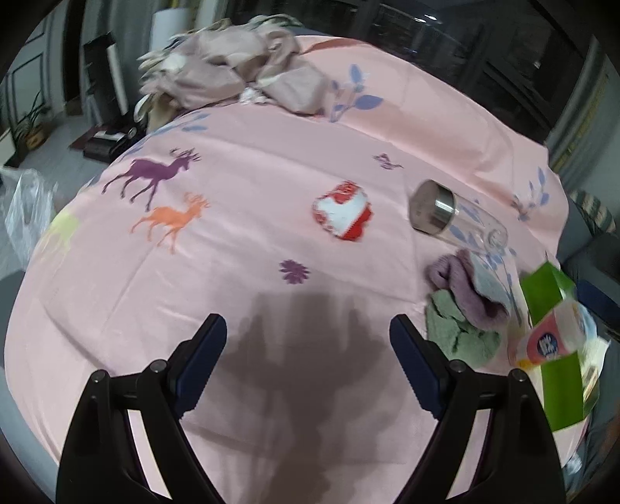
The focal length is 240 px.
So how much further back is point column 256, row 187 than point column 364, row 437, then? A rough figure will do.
111 millimeters.
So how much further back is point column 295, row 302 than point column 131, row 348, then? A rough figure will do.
59 millimeters.
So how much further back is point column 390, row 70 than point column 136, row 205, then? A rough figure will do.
199 millimeters.
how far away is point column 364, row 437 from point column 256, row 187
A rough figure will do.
245 millimeters.
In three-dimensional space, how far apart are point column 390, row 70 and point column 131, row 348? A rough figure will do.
604 millimeters.
